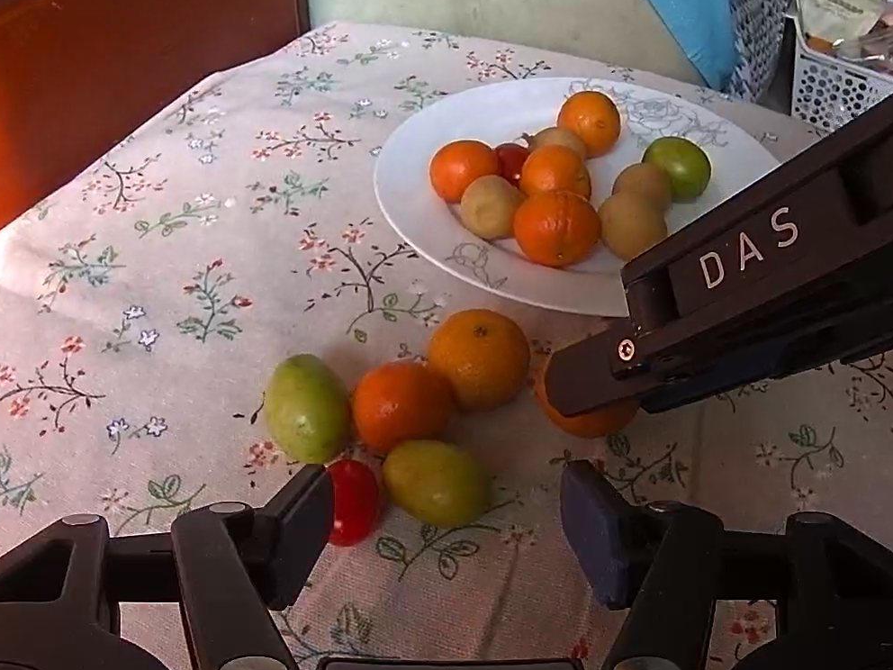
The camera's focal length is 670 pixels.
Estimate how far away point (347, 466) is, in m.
0.19
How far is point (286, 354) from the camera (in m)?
0.24
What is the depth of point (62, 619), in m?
0.06
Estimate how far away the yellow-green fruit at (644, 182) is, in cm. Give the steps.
True size ~ 2.4 cm
Edge pixels: (620, 173), (671, 194)
Size in pixels = sqrt((671 - 620)**2 + (194 - 173)**2) = 55 px
Depth = focal length * true size / size in pixels = 670 * 2.4 / 55 = 29.2 cm
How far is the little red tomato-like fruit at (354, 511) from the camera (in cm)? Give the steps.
True size ~ 2.4 cm
Edge pixels: (353, 459), (355, 544)
Size in pixels = sqrt((355 - 353)**2 + (544 - 459)**2) = 85 px
Depth = focal length * true size / size in pixels = 670 * 2.4 / 85 = 18.9 cm
